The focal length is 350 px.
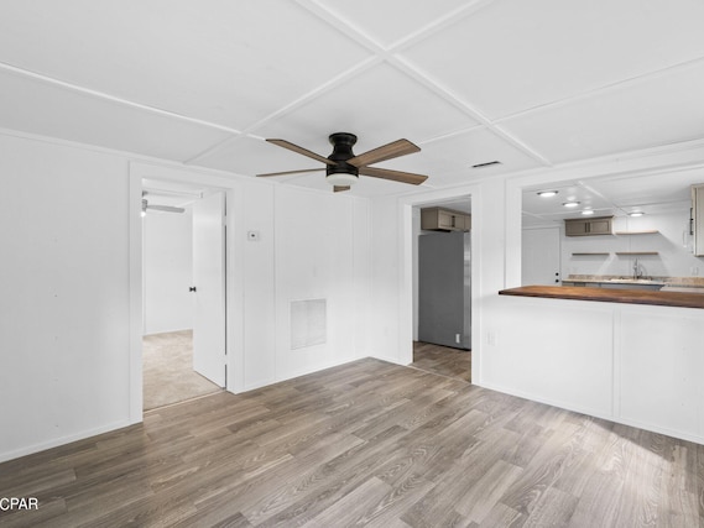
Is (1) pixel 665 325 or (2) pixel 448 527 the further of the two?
(1) pixel 665 325

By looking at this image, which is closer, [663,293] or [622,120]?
[622,120]

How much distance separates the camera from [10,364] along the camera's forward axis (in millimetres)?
2437

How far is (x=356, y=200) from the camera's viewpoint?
4.90 metres

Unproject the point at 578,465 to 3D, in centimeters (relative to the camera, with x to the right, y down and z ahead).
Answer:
(151, 135, 237)

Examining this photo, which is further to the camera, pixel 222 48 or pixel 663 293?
pixel 663 293

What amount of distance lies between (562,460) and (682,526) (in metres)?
0.65

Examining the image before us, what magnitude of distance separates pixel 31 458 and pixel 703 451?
188 inches

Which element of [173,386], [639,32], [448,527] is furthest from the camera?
[173,386]

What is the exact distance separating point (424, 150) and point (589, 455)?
2.54 metres

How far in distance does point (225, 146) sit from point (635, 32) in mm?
2508

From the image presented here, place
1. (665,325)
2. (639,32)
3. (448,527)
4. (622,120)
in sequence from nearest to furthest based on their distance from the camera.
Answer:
(639,32) < (448,527) < (622,120) < (665,325)

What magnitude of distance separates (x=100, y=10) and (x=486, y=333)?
12.8 ft

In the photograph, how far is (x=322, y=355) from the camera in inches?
177

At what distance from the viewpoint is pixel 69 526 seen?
70.9 inches

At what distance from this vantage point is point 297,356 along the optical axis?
4245mm

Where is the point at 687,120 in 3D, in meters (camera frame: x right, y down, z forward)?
(2.14, -0.92, 2.29)

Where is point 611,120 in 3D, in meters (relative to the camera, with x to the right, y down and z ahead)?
(1.67, -0.92, 2.29)

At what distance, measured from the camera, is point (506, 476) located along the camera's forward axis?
225cm

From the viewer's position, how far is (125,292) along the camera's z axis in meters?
2.95

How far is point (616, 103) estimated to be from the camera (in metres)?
2.04

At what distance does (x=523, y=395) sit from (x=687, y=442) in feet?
3.85

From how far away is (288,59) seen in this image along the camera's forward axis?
1584 mm
